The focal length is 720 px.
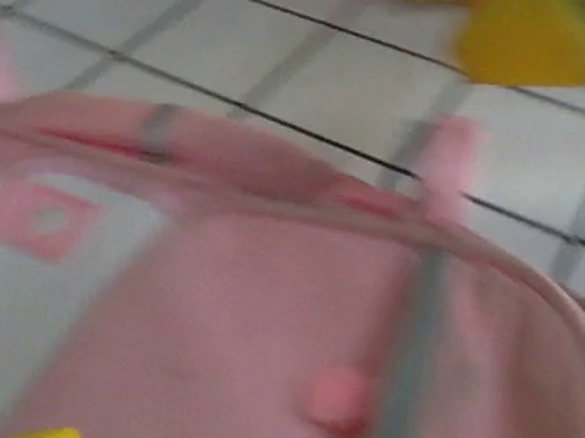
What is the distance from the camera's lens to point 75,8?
50.2cm

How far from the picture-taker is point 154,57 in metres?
0.461

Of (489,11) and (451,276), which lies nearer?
(489,11)

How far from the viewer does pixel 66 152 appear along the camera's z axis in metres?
0.280

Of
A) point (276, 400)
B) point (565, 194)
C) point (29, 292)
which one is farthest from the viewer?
point (565, 194)

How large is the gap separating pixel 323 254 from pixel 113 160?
93 millimetres

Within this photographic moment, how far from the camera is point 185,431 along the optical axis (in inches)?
7.75

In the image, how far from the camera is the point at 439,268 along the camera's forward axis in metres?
0.231

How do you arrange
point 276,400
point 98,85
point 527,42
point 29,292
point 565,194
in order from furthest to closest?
point 98,85
point 565,194
point 29,292
point 276,400
point 527,42

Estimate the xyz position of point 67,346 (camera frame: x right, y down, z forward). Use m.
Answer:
(-0.065, 0.037, 0.215)

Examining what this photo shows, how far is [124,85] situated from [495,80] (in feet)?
1.015

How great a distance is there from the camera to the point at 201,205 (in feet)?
0.831

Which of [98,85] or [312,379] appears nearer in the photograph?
[312,379]

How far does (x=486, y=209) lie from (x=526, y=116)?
80 mm

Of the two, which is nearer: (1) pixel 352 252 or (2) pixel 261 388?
(2) pixel 261 388

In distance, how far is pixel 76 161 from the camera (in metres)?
0.275

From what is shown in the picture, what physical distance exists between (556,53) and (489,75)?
0.019m

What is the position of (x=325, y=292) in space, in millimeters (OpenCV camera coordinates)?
(11, 23, 229)

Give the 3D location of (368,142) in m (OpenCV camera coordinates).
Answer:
(0.043, -0.043, 0.398)

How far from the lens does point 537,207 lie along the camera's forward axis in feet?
1.181

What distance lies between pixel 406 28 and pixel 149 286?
309mm

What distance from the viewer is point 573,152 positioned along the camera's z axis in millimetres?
386

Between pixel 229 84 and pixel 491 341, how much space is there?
273mm
